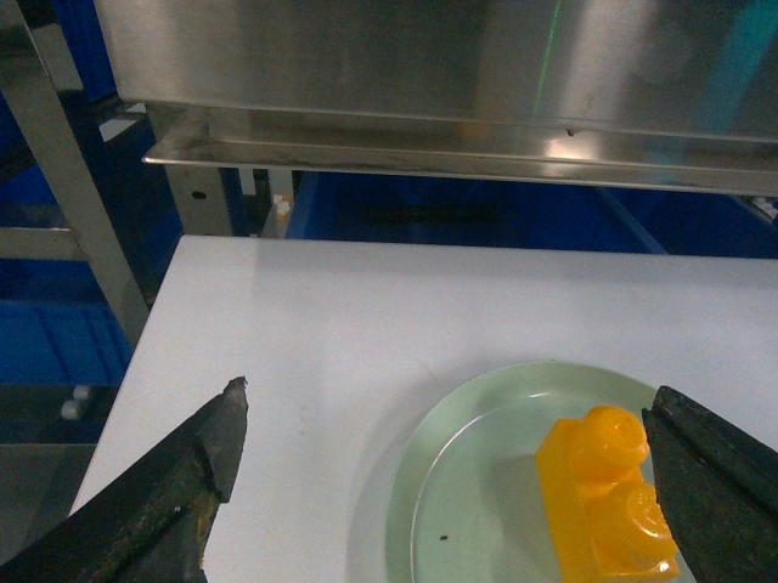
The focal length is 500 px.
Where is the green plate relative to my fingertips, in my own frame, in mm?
Right 20 millimeters, down 119 millimeters and forward 58 millimeters.
